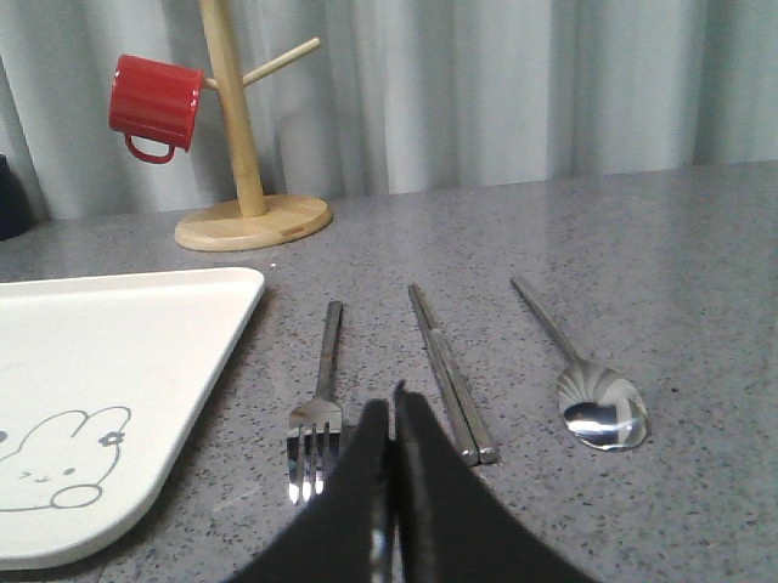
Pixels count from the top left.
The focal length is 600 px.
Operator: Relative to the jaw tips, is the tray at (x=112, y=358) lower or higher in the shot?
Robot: Higher
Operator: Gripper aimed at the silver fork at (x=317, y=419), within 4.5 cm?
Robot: No
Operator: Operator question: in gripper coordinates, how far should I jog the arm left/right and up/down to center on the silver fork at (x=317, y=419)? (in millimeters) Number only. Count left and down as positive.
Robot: 34, 81
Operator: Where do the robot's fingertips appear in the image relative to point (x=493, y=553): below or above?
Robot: Above
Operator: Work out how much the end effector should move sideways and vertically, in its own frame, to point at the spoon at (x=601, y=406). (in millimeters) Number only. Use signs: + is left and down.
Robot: -91, 75
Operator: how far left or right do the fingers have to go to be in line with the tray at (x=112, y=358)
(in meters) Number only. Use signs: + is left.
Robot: 0.166
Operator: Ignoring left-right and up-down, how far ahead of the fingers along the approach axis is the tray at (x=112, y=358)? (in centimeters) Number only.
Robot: 21.8
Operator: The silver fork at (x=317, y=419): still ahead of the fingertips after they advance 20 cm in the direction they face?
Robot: No
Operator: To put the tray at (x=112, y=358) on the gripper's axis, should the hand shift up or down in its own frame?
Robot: down
